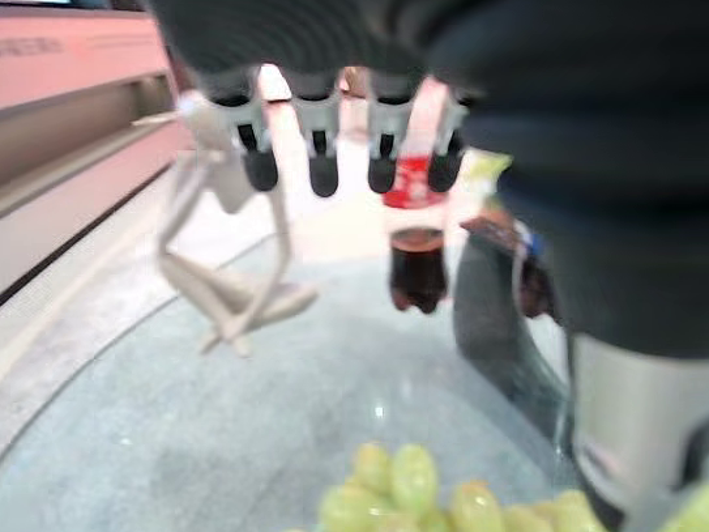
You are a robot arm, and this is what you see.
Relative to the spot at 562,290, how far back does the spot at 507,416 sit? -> about 0.221 metres
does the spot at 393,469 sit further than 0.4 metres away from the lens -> no
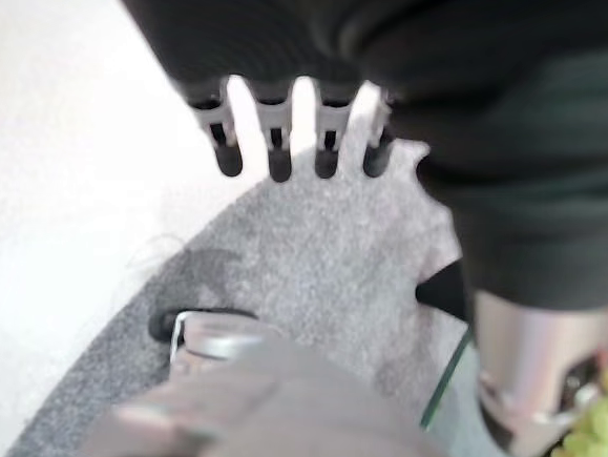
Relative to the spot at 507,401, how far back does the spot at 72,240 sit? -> about 0.510 metres
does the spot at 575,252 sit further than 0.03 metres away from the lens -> yes
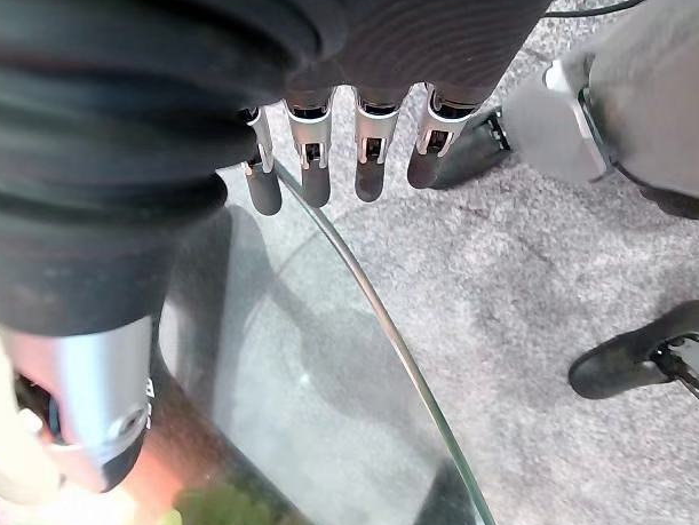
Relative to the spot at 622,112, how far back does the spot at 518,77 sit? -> about 0.348 metres
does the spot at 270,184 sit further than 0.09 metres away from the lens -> yes
